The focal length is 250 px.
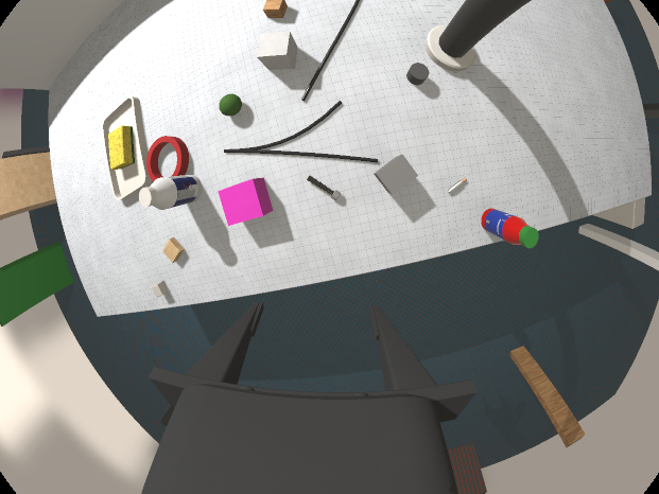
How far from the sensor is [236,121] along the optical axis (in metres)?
0.374

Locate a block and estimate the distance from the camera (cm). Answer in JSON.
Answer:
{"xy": [396, 174], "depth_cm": 33.3}

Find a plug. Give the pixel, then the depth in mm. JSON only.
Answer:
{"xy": [456, 186], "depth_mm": 365}

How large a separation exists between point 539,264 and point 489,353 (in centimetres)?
78.5

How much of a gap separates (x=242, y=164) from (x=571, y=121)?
0.683 metres

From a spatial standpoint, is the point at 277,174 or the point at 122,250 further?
the point at 122,250

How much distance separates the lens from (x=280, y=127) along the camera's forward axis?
37.3 centimetres

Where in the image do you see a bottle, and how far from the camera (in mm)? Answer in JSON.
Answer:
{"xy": [509, 228], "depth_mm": 297}

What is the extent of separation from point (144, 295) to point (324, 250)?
0.494 m

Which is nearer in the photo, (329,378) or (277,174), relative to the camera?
(277,174)

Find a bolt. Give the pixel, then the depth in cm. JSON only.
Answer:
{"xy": [324, 188], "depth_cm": 38.7}

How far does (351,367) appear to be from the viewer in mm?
1656

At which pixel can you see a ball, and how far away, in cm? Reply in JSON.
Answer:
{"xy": [230, 105], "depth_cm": 33.3}

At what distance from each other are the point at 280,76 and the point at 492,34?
1.365 feet

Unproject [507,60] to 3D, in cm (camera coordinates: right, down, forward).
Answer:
(33.5, -35.2, 28.5)

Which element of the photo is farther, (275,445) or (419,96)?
(419,96)

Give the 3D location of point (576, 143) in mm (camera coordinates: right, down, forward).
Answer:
(530, -224, 306)

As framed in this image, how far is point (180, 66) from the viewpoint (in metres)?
0.342

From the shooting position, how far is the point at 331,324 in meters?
1.555

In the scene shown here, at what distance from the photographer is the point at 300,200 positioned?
40.8 cm

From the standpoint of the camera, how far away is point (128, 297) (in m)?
0.525

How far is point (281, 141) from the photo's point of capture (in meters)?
0.374
